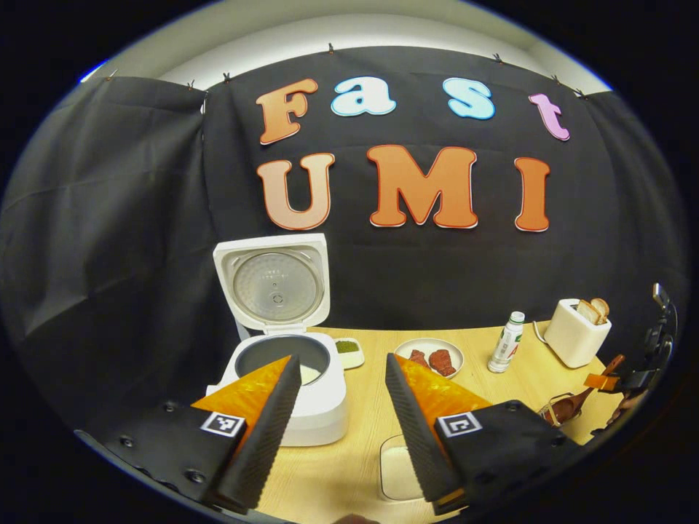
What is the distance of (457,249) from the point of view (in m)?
0.688

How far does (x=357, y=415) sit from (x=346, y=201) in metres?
0.702

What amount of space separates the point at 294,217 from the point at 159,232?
0.528 m

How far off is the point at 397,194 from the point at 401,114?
0.322m

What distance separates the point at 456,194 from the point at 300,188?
0.538 meters

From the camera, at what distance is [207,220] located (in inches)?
35.31

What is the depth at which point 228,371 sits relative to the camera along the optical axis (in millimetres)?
371

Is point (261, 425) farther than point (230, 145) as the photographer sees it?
No

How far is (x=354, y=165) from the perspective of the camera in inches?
27.92

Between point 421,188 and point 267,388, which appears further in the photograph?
point 421,188

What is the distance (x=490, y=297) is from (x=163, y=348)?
1203 millimetres

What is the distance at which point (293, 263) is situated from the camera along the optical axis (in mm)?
463

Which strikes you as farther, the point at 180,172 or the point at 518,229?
the point at 180,172

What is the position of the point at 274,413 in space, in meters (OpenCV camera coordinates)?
(-0.033, 0.077, 0.080)

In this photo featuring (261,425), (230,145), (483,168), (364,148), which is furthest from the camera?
(230,145)

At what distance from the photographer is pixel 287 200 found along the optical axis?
2.719 feet

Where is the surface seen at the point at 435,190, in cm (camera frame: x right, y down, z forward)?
(26.7, -25.1, 65.3)

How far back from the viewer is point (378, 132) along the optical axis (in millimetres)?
649

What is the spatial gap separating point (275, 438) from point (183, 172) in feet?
3.473

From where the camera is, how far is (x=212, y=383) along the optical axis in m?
0.816

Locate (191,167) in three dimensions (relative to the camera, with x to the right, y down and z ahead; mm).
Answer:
(-680, -479, 764)

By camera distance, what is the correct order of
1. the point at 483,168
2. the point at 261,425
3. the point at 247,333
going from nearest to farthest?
the point at 261,425 < the point at 483,168 < the point at 247,333

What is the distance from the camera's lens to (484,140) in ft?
1.813
